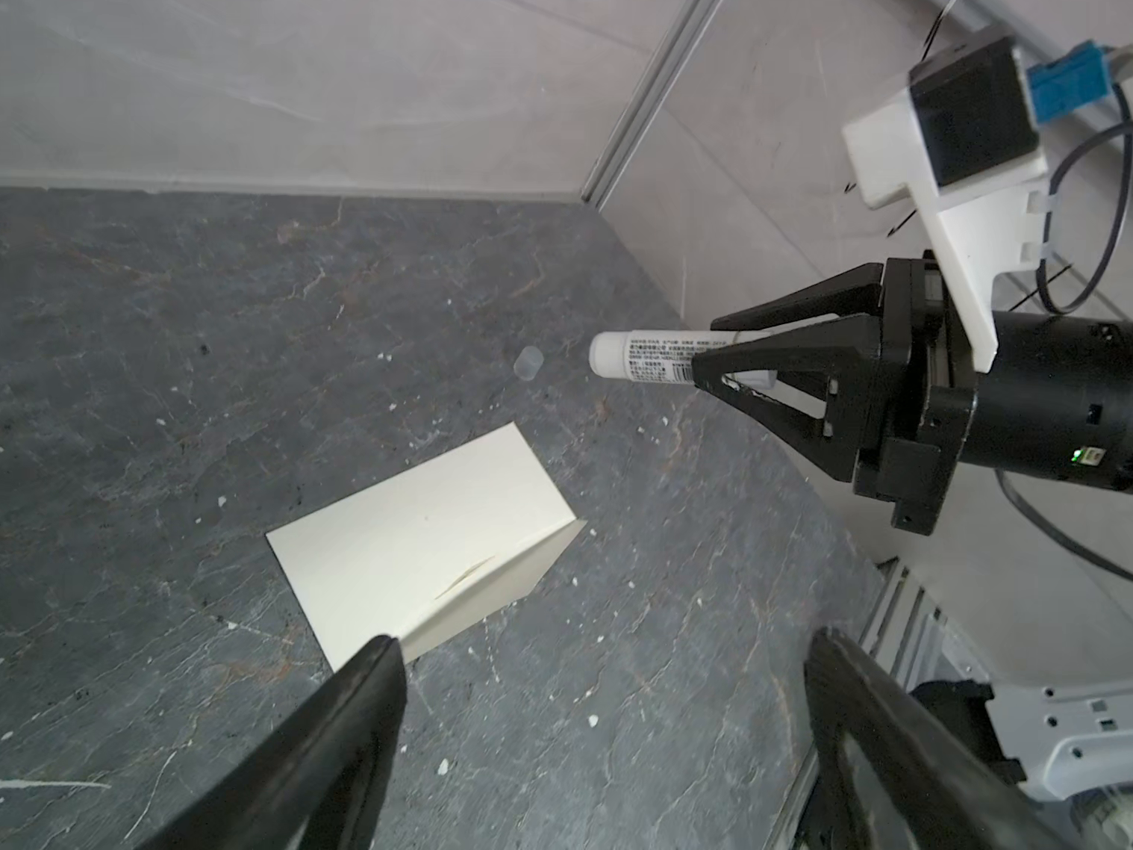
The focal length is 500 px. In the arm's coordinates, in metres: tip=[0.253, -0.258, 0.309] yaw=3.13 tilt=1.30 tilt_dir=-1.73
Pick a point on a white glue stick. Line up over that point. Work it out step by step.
White glue stick: pixel (650, 356)
Spot straight below the gripper: (349, 844)
Offset right in the picture ≈ 0.050 m
Offset up in the picture ≈ 0.151 m
Picture right, in the arm's axes = (cos(yaw), sin(yaw)) = (cos(3.13), sin(3.13)) = (-1.000, 0.012)
Picture up, in the arm's axes = (-sin(yaw), cos(yaw)) = (-0.012, -1.000)
Move = offset right × picture right + offset up × picture up = 0.050 × (-1.000, 0.012) + 0.151 × (-0.012, -1.000) = (-0.052, -0.150) m
New position = tip + move = (0.253, -0.258) + (-0.052, -0.150) = (0.201, -0.408) m
Distance to move = √((-0.052)² + (-0.150)²) = 0.159 m
Already lined up (within 0.02 m)? 0.159 ≥ 0.02, so no
